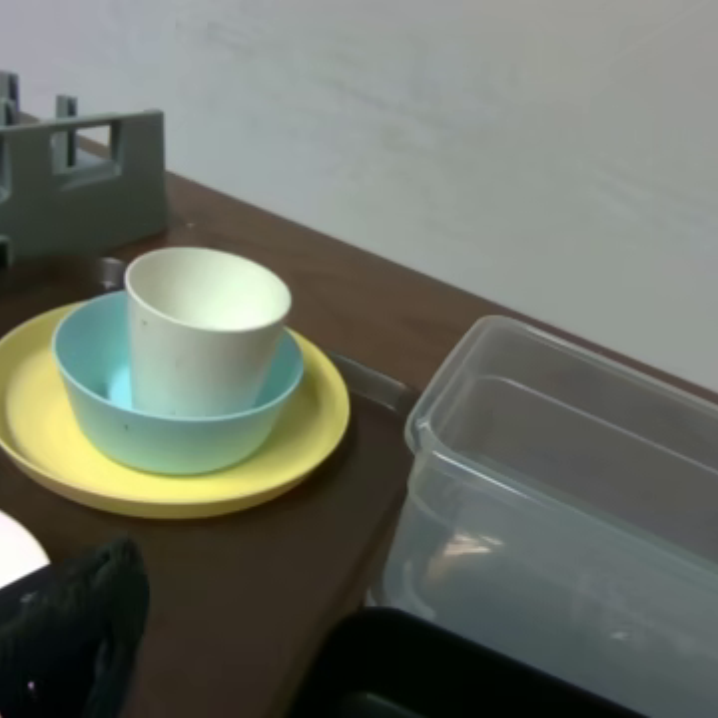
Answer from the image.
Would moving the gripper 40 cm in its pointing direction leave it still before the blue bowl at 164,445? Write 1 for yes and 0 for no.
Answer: 0
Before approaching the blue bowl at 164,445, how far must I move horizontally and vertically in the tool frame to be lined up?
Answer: Shift 13.4 cm to the left and 8.8 cm down.
